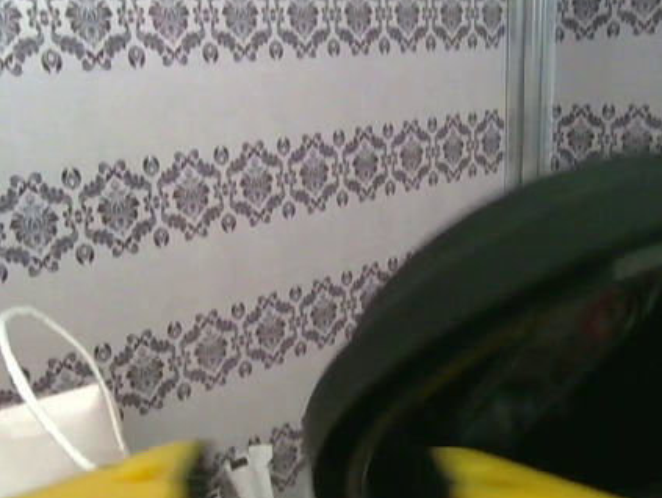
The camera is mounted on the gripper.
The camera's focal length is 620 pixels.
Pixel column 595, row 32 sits sixty-two centimetres from the camera.
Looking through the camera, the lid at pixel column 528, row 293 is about seven centimetres away.
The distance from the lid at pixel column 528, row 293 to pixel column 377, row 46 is fifty-four centimetres.
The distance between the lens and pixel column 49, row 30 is forty-one centimetres.
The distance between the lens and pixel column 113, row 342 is forty-seven centimetres.
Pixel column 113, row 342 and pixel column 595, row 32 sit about fifty-four centimetres from each other.
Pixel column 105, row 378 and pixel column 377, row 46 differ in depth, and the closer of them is pixel column 105, row 378.
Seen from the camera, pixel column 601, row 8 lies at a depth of sixty-one centimetres.
